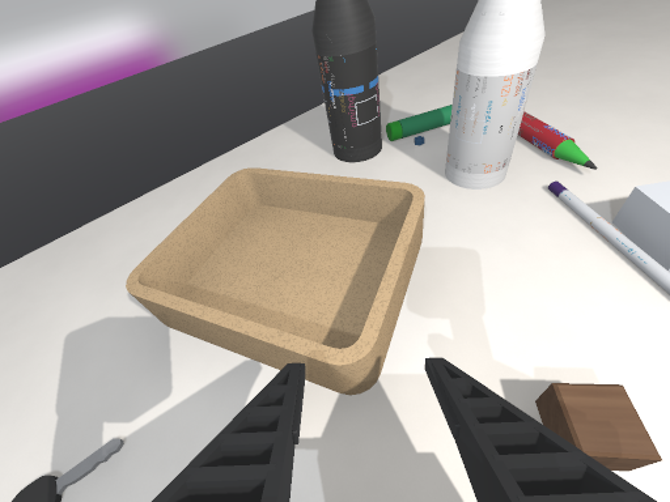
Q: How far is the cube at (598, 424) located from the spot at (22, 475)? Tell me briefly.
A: Roughly 0.267 m.
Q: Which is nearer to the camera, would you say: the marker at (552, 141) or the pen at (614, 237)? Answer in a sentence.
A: The pen is the nearer one.
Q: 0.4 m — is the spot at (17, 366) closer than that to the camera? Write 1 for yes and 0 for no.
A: 1
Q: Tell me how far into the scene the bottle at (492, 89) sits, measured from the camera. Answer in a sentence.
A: It's 0.198 m away.
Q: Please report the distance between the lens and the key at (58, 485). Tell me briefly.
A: About 0.150 m from the camera.
